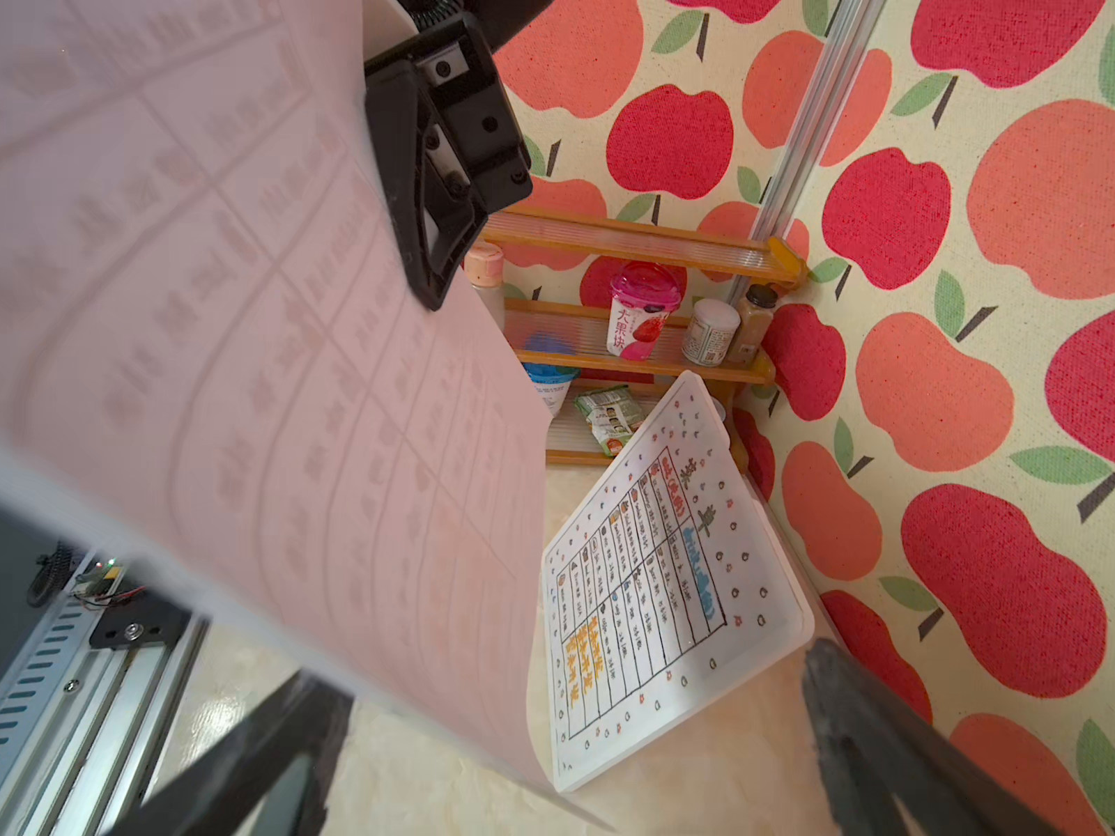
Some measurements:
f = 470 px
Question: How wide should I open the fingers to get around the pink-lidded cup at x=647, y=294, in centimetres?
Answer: Something like 8.1 centimetres.

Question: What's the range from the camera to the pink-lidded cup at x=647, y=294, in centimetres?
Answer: Its depth is about 62.1 centimetres.

